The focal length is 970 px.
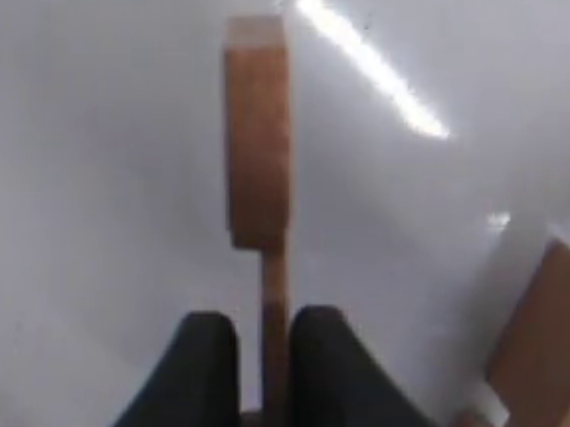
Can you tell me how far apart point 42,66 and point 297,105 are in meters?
0.040

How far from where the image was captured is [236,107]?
98 millimetres

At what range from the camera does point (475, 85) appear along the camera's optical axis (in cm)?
15.3

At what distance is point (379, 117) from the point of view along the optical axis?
153 millimetres

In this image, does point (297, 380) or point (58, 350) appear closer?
point (297, 380)

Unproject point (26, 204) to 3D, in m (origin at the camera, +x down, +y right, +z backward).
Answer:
(-0.001, -0.041, -0.153)

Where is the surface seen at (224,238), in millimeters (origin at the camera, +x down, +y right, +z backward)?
(4, -10, -157)

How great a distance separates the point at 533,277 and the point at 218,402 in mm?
83

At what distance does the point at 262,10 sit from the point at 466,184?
0.043 metres

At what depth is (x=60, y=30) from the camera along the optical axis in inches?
5.76

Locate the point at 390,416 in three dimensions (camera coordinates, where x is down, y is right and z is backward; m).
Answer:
(0.018, 0.010, -0.091)

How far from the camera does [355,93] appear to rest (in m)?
0.152

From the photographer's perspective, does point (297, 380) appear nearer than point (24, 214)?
Yes

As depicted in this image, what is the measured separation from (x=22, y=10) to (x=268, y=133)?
0.064m

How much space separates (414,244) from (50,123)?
0.200 ft

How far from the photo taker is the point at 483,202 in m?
0.158

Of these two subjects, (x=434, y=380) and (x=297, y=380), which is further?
(x=434, y=380)

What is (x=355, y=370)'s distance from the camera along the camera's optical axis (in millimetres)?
100

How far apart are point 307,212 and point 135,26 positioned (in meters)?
0.040

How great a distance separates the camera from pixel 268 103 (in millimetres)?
98

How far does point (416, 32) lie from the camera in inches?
5.92
